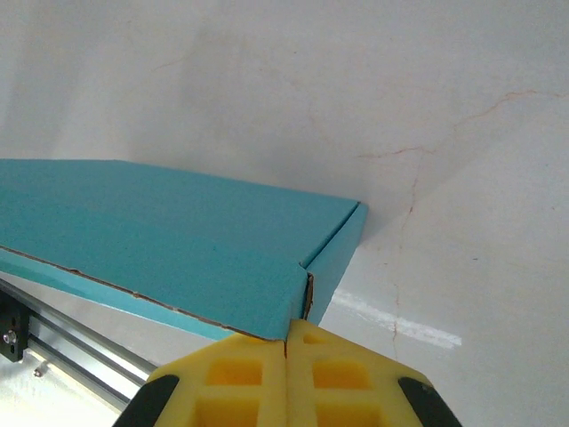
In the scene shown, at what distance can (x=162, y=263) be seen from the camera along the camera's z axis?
100mm

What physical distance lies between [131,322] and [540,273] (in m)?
0.312

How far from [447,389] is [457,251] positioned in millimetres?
86

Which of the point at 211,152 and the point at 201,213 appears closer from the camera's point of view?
the point at 201,213

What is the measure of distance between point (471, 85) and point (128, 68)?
245 mm

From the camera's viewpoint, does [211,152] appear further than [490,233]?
Yes

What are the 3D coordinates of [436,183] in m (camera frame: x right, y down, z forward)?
(0.087, -0.017, 0.197)

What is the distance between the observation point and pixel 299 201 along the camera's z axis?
19.4cm

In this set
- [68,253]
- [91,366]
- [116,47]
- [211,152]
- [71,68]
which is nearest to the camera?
[68,253]

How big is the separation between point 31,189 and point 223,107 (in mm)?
136

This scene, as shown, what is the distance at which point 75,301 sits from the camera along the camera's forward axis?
34.4 cm

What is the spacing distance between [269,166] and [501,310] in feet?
0.531

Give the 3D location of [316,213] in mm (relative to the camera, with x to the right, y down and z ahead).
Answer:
(16, 0, 168)

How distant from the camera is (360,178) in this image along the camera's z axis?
8.40 inches

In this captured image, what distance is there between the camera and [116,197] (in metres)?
0.149

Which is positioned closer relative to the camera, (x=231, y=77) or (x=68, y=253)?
(x=68, y=253)

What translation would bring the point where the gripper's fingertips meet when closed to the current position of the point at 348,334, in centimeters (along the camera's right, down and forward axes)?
(4.3, 4.7, 13.7)

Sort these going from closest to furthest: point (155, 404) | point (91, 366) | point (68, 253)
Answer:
point (155, 404) → point (68, 253) → point (91, 366)

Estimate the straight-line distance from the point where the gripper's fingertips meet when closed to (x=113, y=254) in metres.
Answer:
0.057

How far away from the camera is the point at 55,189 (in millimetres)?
149

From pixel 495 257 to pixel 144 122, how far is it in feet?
0.855

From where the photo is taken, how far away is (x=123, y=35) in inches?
10.74

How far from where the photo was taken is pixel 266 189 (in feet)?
0.729

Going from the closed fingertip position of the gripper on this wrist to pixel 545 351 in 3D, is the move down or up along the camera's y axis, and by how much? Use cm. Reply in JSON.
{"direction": "down", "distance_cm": 4.1}

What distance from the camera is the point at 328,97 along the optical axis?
0.214 meters

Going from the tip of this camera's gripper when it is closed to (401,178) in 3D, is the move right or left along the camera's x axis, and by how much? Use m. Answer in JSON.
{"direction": "right", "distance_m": 0.068}

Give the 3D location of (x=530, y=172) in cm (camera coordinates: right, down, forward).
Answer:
(12.7, -2.1, 17.8)
